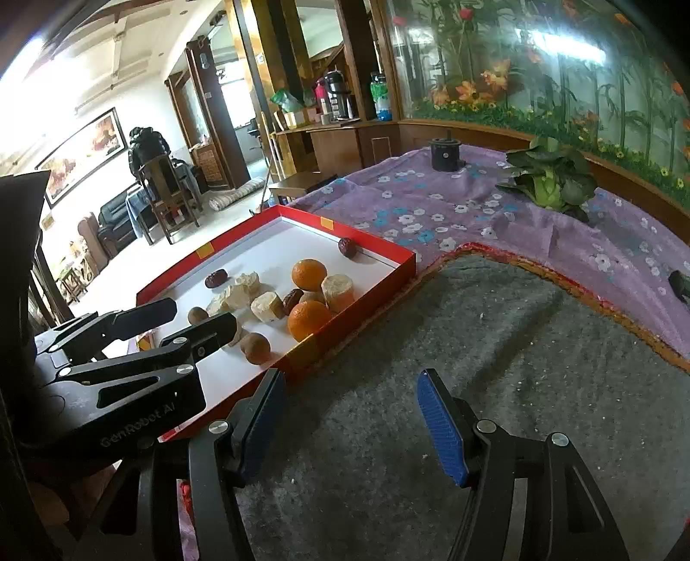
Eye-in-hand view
<question>Calculate the distance from the spot at pixel (207, 226) to the spot at pixel (214, 434). Report lengths in centimeters. Tell me briefly.</question>
<answer>That's roughly 299.3 cm.</answer>
<question>Has the spot at pixel (505, 347) got more than 7 cm of space between it and the camera? (yes/no)</question>
<answer>Yes</answer>
<question>How far do you reckon the spot at pixel (505, 347) is from the spot at pixel (386, 343) (centimeters)? Tell me briefly.</question>
<answer>approx 9.3 cm</answer>
